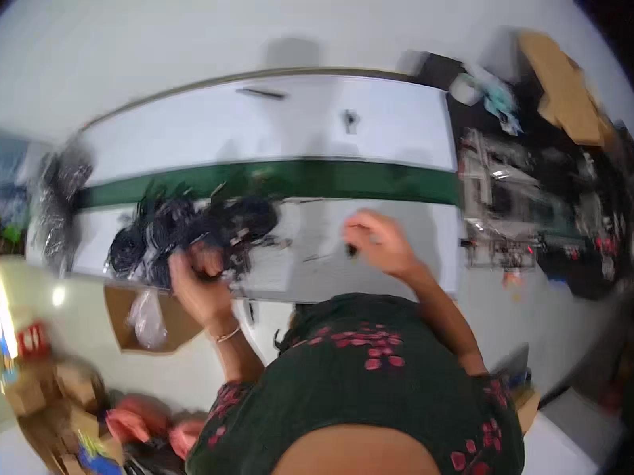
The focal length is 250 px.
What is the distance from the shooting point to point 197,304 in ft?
0.951

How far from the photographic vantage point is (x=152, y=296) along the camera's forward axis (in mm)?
830

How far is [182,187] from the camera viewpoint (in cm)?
54.4

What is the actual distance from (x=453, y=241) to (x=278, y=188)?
1.418ft

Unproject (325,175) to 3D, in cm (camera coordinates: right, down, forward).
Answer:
(2.1, -14.6, 56.1)

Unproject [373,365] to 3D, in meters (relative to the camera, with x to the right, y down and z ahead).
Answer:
(0.063, 0.136, 0.233)

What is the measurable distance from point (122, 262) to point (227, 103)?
518mm

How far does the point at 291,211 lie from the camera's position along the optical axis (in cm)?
54.3

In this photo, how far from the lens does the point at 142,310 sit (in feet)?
2.594

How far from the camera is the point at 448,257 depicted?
0.534 meters

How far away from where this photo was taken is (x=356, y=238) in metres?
0.340

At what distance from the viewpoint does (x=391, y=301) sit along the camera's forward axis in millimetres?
412

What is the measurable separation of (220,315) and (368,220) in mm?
245

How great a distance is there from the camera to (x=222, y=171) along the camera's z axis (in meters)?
0.547

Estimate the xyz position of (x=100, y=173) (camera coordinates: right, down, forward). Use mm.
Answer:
(-716, -234, 564)

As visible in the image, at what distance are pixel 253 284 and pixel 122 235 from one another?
0.415m
